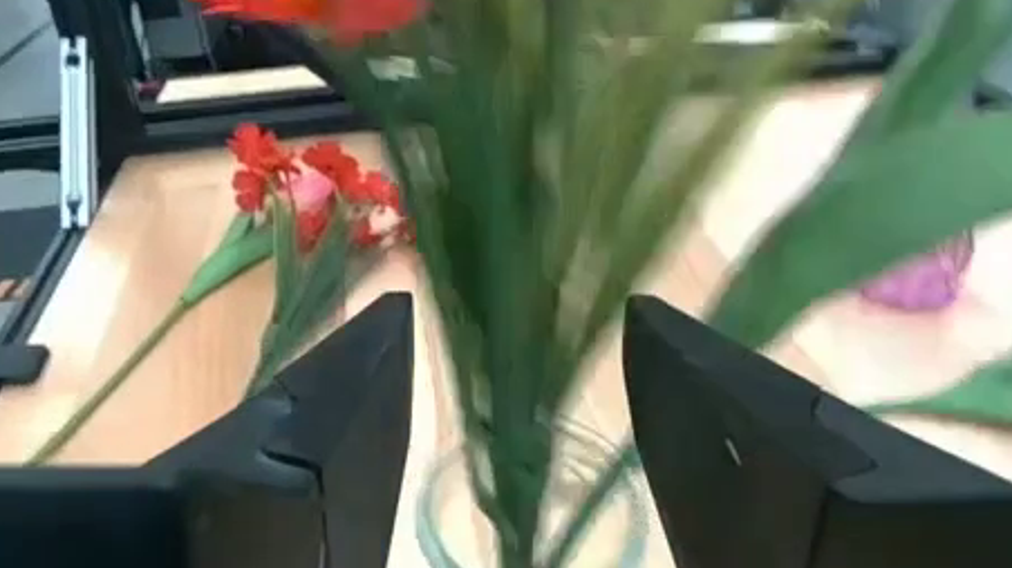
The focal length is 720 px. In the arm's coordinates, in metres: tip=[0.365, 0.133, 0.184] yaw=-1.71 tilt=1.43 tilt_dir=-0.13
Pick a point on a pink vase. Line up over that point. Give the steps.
Pink vase: pixel (916, 289)
Going straight down, the gripper lands: below the picture
Offset right in the picture ≈ 0.222 m
Offset up in the picture ≈ 0.232 m
Picture right, in the arm's axes = (cos(yaw), sin(yaw)) = (cos(-1.71), sin(-1.71)) = (-0.139, -0.990)
Picture up, in the arm's axes = (-sin(yaw), cos(yaw)) = (0.990, -0.139)
Move = offset right × picture right + offset up × picture up = 0.222 × (-0.139, -0.990) + 0.232 × (0.990, -0.139) = (0.199, -0.252) m
Goal = tip + move = (0.365, 0.133) + (0.199, -0.252) = (0.564, -0.119) m
Length of the move = √(0.199² + (-0.252)²) = 0.321 m
Already lined up (within 0.02 m)? 0.321 ≥ 0.02, so no
